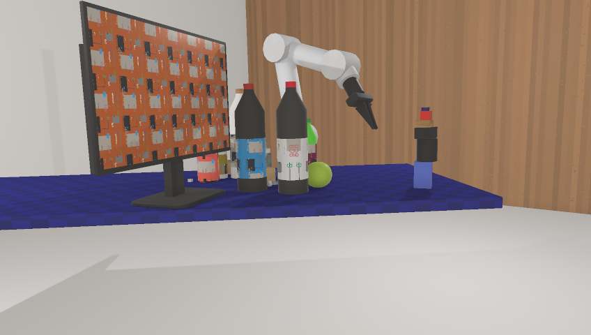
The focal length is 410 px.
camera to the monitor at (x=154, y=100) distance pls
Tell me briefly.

The monitor at (x=154, y=100) sits 100.9 cm from the camera.

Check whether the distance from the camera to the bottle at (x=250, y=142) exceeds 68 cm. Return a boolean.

true

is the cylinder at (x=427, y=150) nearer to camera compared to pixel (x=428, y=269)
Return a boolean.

true

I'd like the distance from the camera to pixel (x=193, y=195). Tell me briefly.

Pixel (x=193, y=195) is at a depth of 112.4 cm.

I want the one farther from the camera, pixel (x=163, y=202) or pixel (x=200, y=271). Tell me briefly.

Of the two, pixel (x=163, y=202) and pixel (x=200, y=271), the farther is pixel (x=200, y=271).

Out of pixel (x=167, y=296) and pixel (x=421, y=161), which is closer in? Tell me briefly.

The nearer to the camera, of pixel (x=167, y=296) and pixel (x=421, y=161), is pixel (x=421, y=161).

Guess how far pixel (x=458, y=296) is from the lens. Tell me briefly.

From the lens, pixel (x=458, y=296) is about 201.0 cm away.

